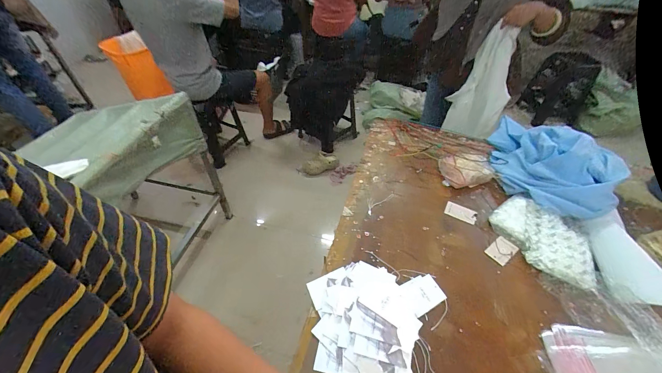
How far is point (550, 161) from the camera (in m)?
0.75
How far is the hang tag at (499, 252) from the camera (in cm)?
70.9
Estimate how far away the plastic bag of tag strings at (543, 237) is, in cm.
70.7
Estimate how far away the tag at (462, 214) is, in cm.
79.3
